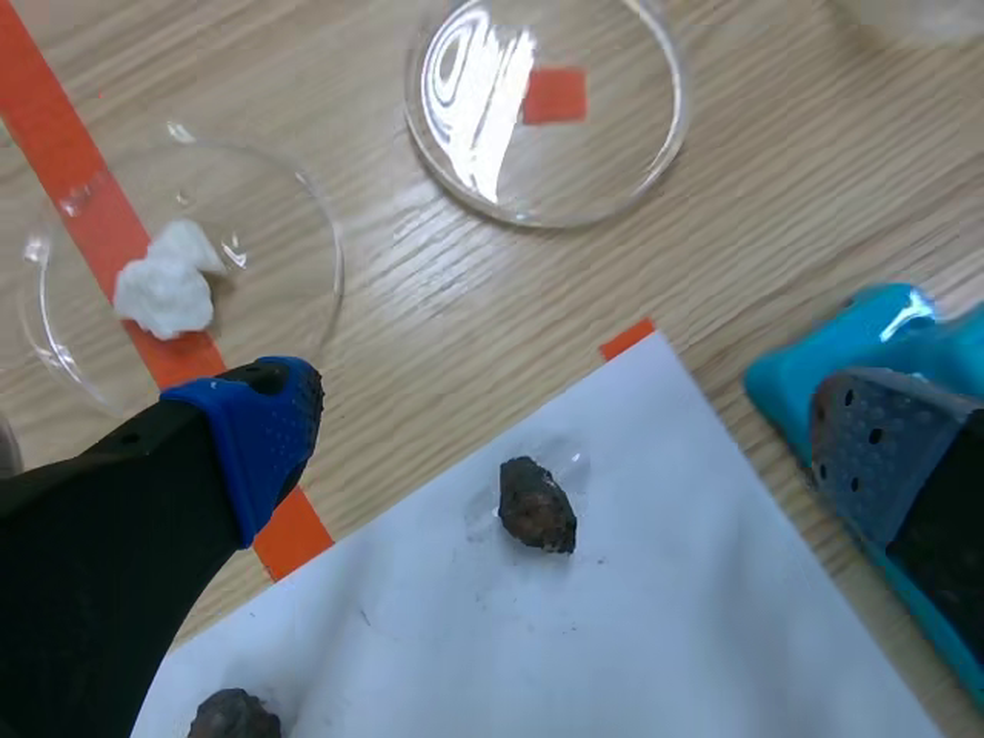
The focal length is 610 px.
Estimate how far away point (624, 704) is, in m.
0.169
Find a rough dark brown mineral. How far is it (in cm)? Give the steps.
Location: (538, 518)
Endpoints: (536, 547), (539, 467)
Span in the image = sqrt((539 - 536)^2 + (547 - 467)^2) = 80 px
Real span ≈ 2.2 cm
Depth = focal length * real span / span in the image = 610 * 2.2 / 80 = 16.8 cm
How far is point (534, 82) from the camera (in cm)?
20.0
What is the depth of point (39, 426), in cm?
17.6
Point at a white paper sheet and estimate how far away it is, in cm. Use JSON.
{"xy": [692, 621], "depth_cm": 17.4}
